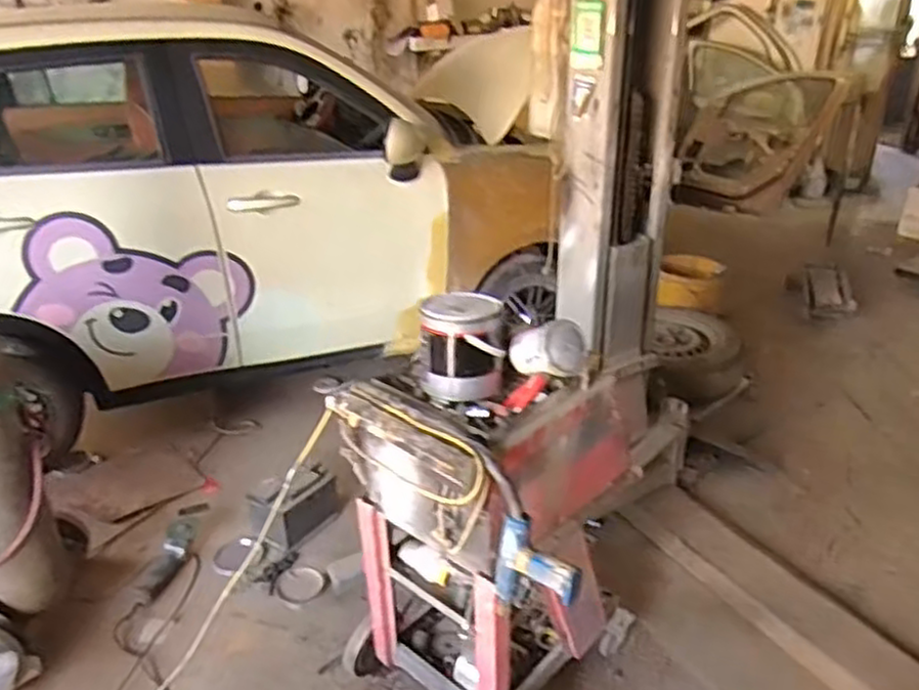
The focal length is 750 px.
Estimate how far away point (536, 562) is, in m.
1.228
